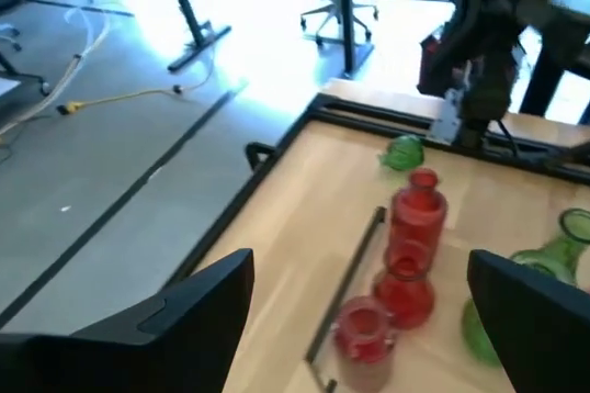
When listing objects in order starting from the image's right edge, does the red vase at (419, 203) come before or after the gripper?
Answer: before
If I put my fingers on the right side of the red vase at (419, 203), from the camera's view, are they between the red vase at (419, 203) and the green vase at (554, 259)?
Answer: yes
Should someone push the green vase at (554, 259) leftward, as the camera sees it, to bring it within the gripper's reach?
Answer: yes
